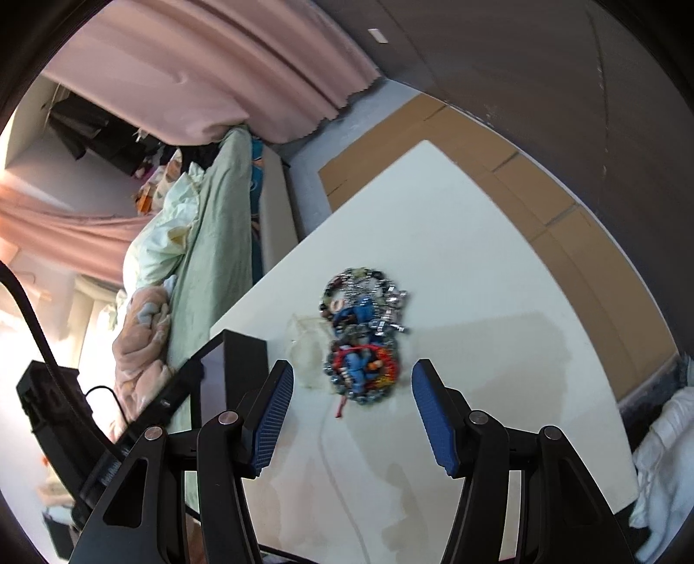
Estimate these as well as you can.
- camera-to-point (260, 255) distance: 76.3 cm
- point (260, 255) distance from point (519, 379): 75.4 cm
- point (371, 469) vs point (519, 379) depth delta: 4.2 cm
- point (476, 199) / point (341, 436) distance: 22.5 cm
- point (328, 107)–point (488, 368) distance: 157.4 cm
- estimated depth of point (476, 199): 18.8 cm
